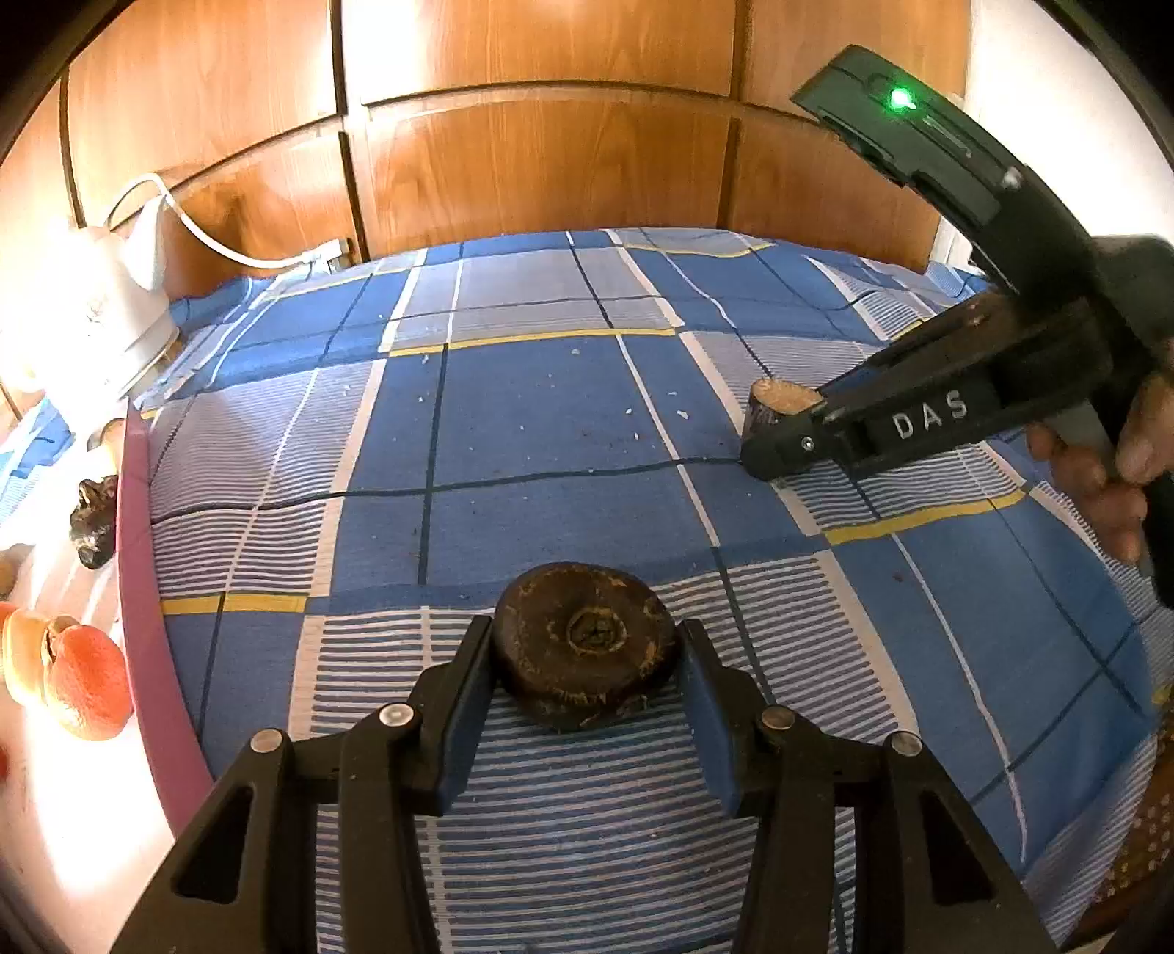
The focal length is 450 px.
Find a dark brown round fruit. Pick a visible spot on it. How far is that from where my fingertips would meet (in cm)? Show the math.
Where the fingertips would meet: pixel (583, 629), depth ≈ 13.1 cm
Dark brown round fruit: pixel (585, 641), depth ≈ 10.1 cm
Ahead = object depth − fingertip depth = 10.1 − 13.1 = -3.0 cm
Right of the fingertips ≈ 0.1 cm
Down from the fingertips ≈ -0.5 cm
Straight-line distance = √(ahead² + right² + down²) = √((-3.0)² + 0.1² + (-0.5)²) = 3.0 cm
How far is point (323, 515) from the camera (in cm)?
15.0
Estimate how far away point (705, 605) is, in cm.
13.1
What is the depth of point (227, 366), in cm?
22.5
